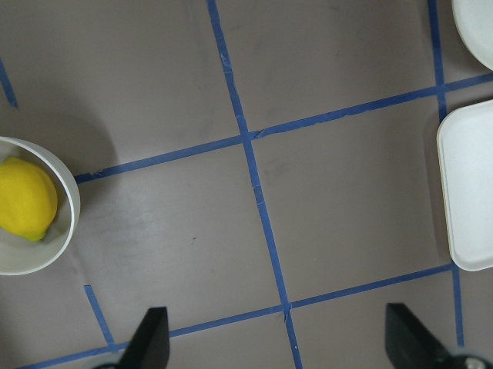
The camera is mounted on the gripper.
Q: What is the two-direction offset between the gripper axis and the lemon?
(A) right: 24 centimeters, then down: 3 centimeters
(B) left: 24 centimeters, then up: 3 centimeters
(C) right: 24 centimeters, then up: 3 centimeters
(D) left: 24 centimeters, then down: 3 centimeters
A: B
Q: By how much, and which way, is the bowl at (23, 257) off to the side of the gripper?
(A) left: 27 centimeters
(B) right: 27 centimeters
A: A
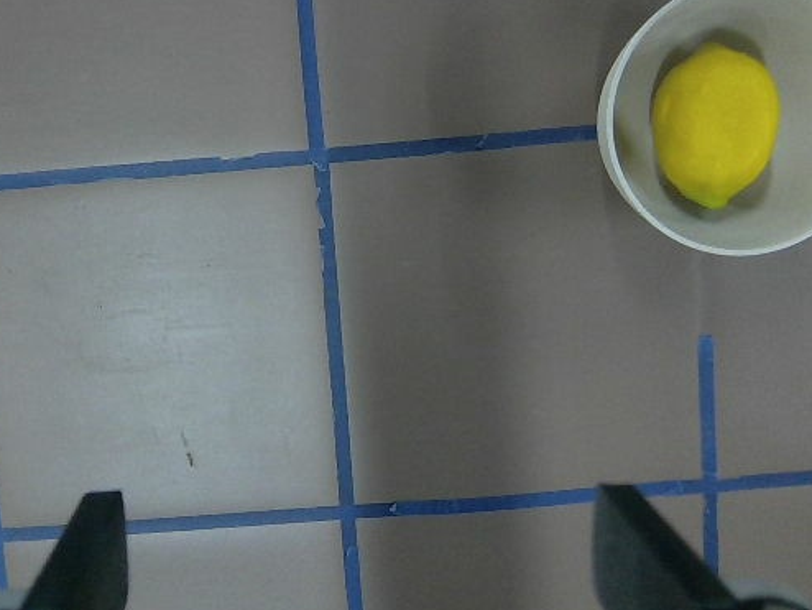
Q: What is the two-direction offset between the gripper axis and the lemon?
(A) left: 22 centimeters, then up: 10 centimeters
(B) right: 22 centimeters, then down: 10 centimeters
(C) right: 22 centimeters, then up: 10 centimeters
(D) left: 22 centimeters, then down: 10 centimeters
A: C
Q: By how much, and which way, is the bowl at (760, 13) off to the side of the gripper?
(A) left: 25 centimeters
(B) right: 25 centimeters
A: B
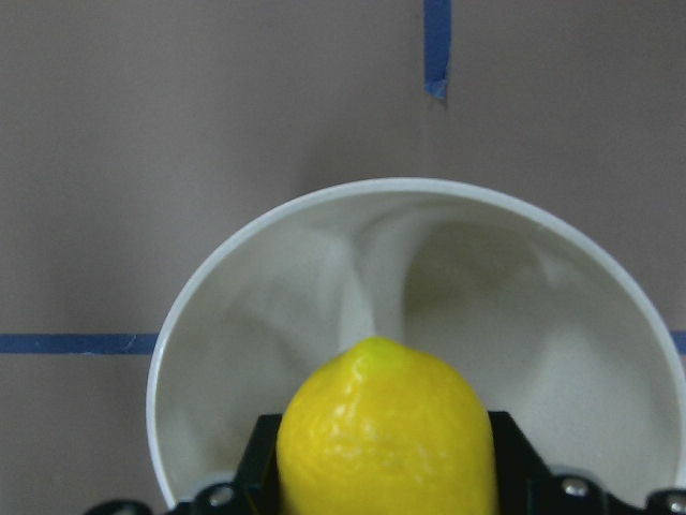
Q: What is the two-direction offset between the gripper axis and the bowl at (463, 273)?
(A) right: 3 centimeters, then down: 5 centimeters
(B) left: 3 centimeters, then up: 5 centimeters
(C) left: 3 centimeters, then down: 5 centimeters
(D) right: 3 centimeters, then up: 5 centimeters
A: D
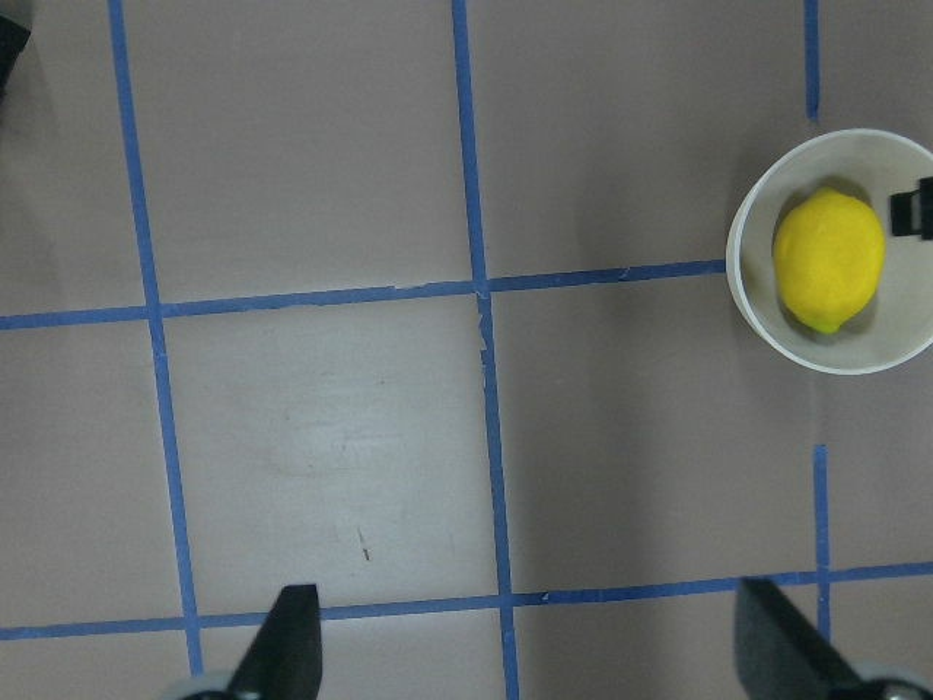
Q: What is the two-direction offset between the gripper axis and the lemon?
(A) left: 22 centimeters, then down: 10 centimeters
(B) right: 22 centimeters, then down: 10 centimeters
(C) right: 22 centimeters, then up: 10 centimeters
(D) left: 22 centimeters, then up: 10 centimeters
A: C
